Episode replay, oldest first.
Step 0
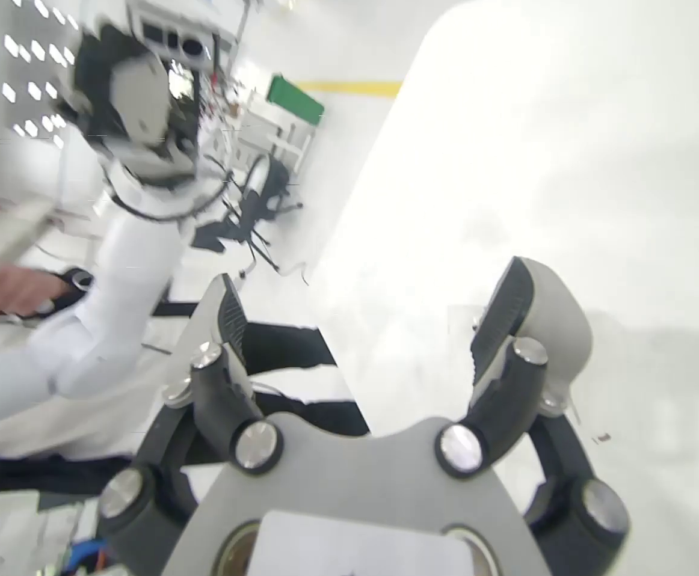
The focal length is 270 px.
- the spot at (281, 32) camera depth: 157.1 inches
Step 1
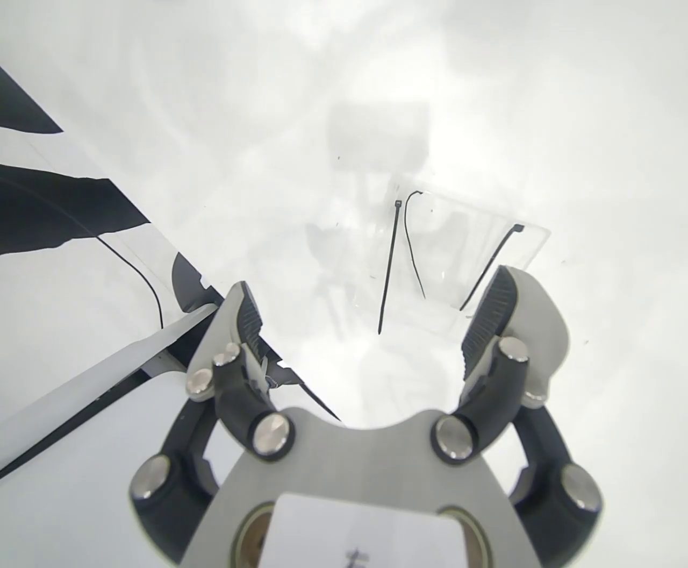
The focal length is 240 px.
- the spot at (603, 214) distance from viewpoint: 6.2 inches
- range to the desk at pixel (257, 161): 7.3 inches
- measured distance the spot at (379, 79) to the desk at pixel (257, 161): 4.2 inches
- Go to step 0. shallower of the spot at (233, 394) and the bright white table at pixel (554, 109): the spot at (233, 394)
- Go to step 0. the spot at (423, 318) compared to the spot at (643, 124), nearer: the spot at (643, 124)
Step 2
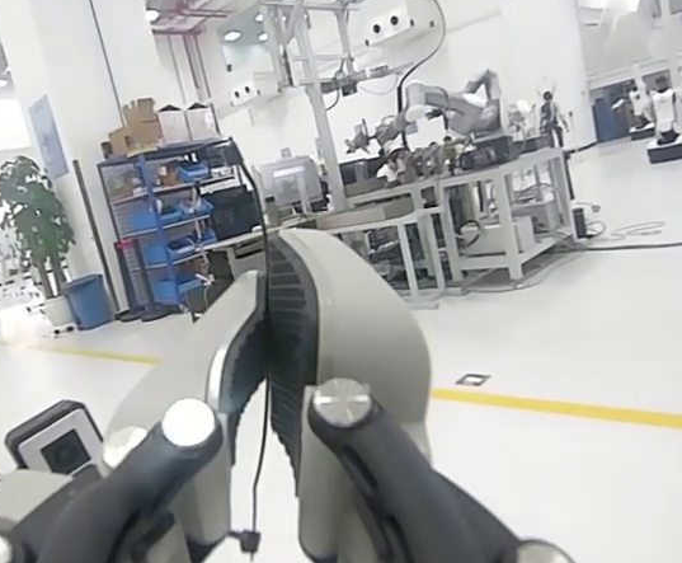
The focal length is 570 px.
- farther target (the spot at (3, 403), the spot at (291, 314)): the spot at (3, 403)
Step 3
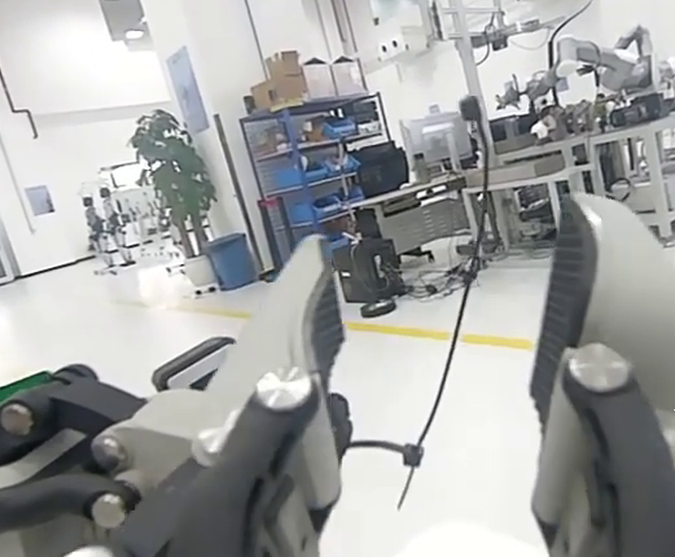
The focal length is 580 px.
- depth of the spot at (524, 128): 155.3 inches
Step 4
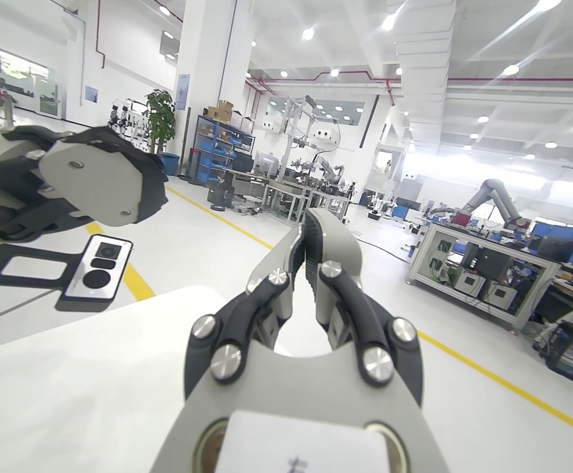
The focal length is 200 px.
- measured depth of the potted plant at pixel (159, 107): 178.5 inches
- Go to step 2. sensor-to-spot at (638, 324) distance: 114.4 inches
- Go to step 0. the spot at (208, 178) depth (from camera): 12.2 inches
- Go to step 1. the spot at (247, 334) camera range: 3.7 inches
